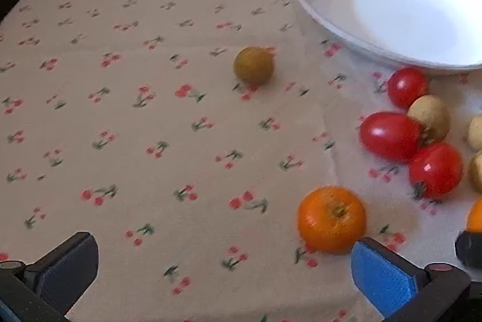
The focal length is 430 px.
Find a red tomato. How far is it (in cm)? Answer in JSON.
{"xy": [390, 135], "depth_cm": 22.8}
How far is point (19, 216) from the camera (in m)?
0.217
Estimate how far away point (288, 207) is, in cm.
22.4
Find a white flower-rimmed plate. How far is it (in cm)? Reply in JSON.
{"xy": [399, 5], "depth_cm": 33.4}
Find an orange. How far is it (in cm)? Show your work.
Pixel: (330, 212)
Edges: (332, 186), (332, 252)
Apparent span = 252 - 186 = 66 px
Actual span ≈ 3.2 cm
Distance = focal length · actual span / apparent span = 430 · 3.2 / 66 = 20.8 cm
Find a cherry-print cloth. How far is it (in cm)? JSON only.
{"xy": [104, 115], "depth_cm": 26.5}
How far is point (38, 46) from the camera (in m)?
0.311
